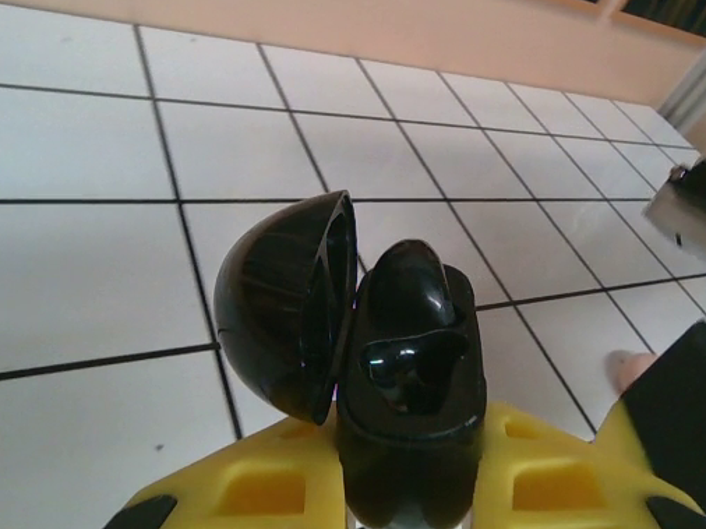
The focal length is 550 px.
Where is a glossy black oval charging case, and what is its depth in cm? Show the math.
Location: (399, 345)
Edge pixels: (264, 220), (475, 473)
Apparent size = √((475 - 264)² + (473 - 220)²) = 329 px
True size ≈ 4.6 cm
Depth = focal length × true size / apparent size = 550 × 4.6 / 329 = 7.7 cm
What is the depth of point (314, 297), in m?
0.073
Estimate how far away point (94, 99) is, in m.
0.353
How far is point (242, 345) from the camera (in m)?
0.070
